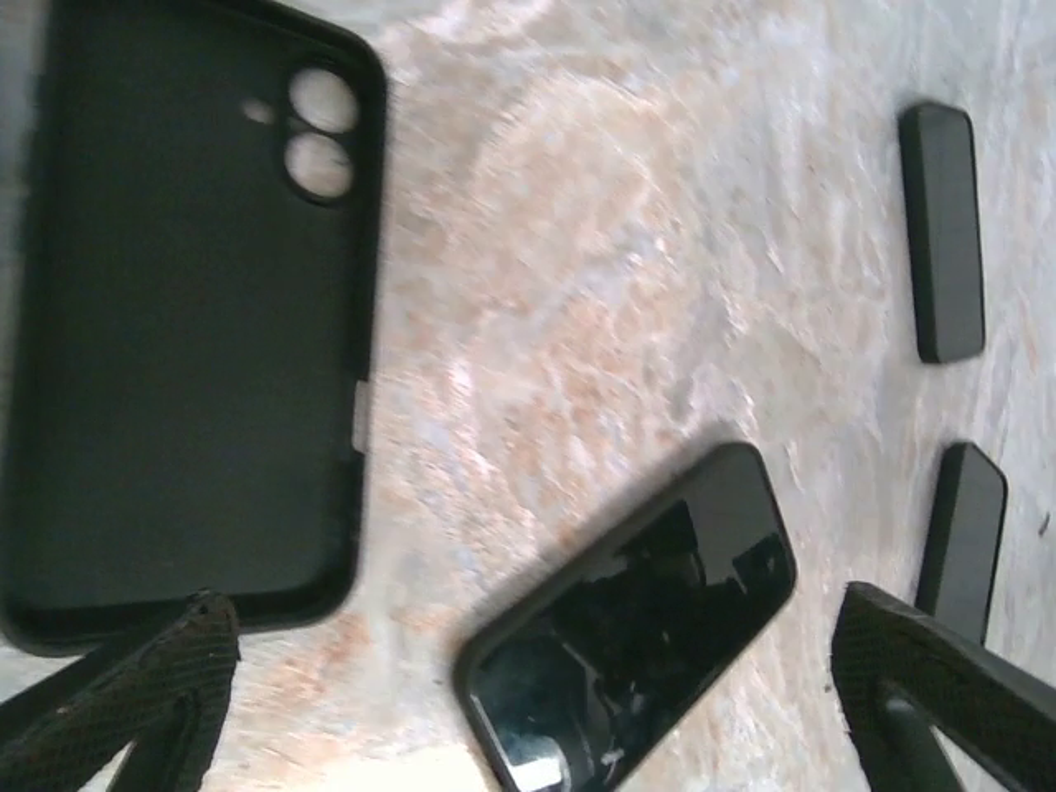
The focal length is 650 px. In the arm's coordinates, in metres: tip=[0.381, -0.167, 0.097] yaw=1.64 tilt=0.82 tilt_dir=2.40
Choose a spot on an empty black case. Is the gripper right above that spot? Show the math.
Empty black case: at (182, 314)
Spot straight below the gripper: (328, 543)
Error right in the picture: about -0.034 m
Error up in the picture: about 0.056 m
Picture right, in the arm's axes = (cos(yaw), sin(yaw)) = (cos(1.64), sin(1.64)) = (-0.069, 0.998)
Picture up, in the arm's axes = (-sin(yaw), cos(yaw)) = (-0.998, -0.069)
Move = error right * picture right + error up * picture up = -0.034 * (-0.069, 0.998) + 0.056 * (-0.998, -0.069) = (-0.054, -0.038) m
Goal = tip + move = (0.381, -0.167) + (-0.054, -0.038) = (0.327, -0.205) m
Distance to move = sqrt((-0.054)^2 + (-0.038)^2) = 0.066 m
Lined up (within 0.02 m)? 0.066 >= 0.02, so no
